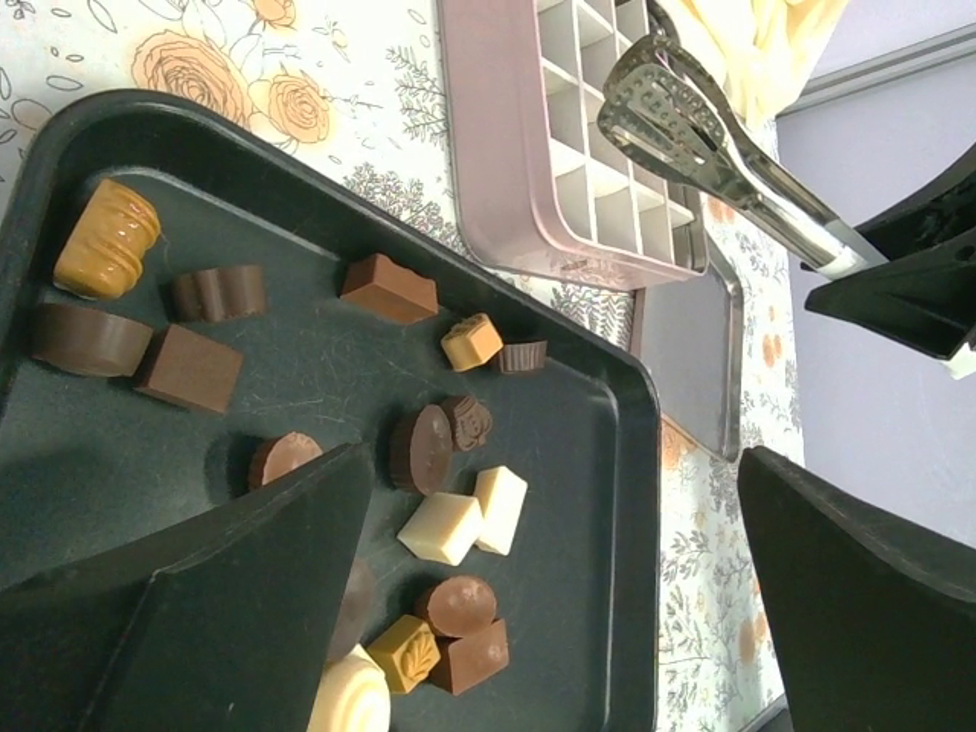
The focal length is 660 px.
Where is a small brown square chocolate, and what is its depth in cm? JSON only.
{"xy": [195, 365], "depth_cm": 19.2}
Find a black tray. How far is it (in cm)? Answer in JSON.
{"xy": [69, 464], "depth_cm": 17.8}
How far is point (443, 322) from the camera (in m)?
0.306
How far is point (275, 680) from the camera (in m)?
0.100
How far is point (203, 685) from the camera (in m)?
0.080
